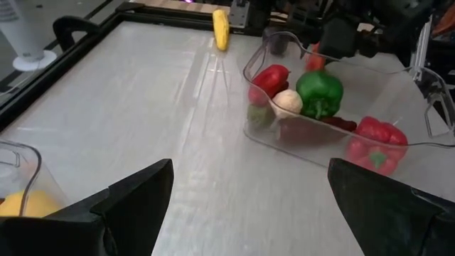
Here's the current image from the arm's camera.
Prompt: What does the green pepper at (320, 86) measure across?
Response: Side to side, the width of the green pepper at (320, 86) is about 6 centimeters.

